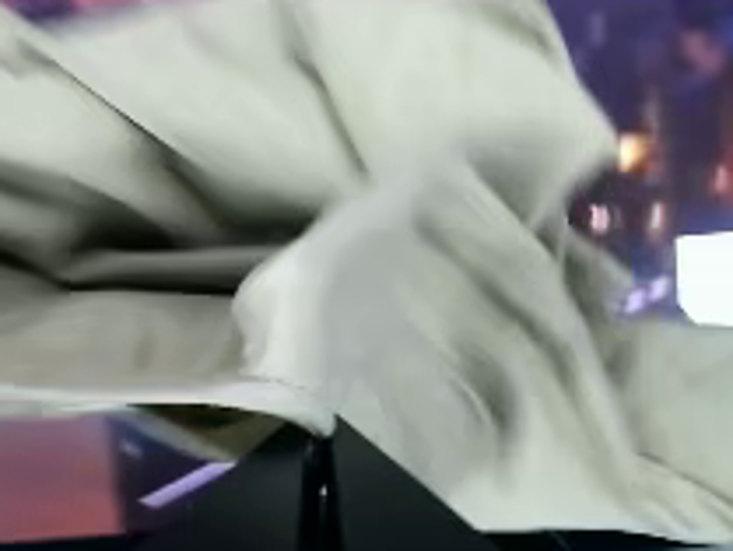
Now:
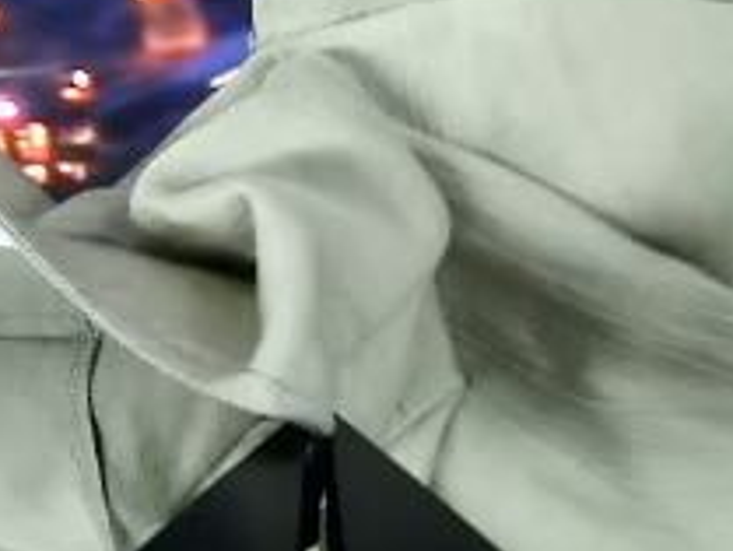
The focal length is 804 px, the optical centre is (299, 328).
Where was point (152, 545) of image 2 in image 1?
on the gripper
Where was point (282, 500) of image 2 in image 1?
on the gripper
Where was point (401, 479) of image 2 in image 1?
on the gripper
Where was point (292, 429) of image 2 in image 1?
on the gripper
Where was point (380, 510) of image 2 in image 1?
on the gripper
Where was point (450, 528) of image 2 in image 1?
on the gripper
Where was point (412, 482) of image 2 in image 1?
on the gripper
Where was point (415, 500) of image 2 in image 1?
on the gripper
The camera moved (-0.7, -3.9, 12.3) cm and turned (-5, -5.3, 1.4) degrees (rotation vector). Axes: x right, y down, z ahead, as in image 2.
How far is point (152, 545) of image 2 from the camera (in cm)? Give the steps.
Same point in image 1: it moves with the camera, so can't triangulate
Depth ≈ 10.6 cm
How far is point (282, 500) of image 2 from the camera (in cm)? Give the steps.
Same point in image 1: it moves with the camera, so can't triangulate
Depth ≈ 12.1 cm
